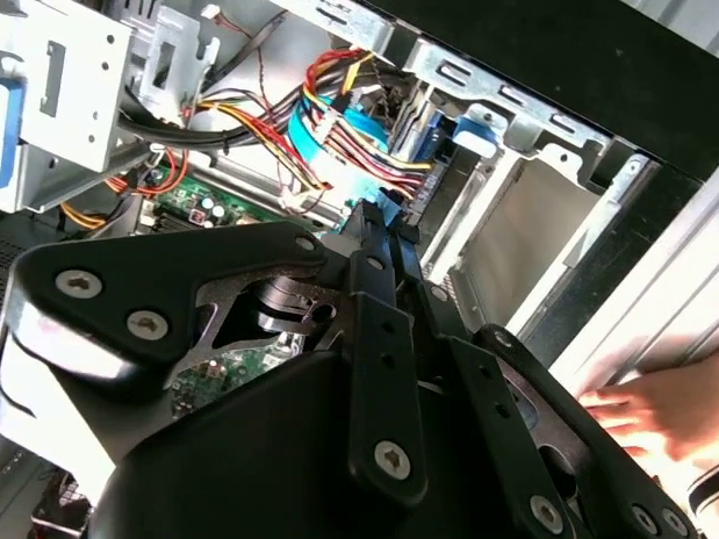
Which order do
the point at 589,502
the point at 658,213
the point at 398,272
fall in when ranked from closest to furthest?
the point at 589,502, the point at 398,272, the point at 658,213

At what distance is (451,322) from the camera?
0.117m

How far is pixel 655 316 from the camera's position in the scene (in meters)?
0.404

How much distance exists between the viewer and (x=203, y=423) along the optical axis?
6.4 cm

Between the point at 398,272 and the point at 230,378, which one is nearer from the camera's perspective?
the point at 398,272

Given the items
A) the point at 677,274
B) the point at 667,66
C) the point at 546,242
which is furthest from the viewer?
the point at 677,274

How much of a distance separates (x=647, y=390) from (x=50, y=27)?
0.491 m

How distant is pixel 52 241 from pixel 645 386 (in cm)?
52.5

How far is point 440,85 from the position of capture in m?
0.168

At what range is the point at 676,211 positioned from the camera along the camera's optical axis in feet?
0.584

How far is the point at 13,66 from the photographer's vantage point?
17.6 cm

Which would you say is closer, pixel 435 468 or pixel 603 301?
pixel 435 468

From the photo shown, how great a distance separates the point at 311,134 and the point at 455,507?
149 mm

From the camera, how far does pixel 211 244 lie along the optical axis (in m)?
0.093

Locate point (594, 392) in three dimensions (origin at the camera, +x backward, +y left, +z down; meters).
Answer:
(-0.428, -0.219, 0.114)

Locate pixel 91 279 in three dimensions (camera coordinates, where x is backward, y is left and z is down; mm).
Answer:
(-71, 42, 2)

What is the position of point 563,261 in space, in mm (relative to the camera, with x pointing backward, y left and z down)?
(-198, -88, -3)

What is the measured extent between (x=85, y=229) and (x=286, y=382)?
0.362 m

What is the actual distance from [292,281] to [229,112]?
20.4 cm

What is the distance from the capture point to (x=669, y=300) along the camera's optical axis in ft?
1.299

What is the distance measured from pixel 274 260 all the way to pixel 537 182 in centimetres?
24.3

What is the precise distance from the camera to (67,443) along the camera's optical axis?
6.7 cm
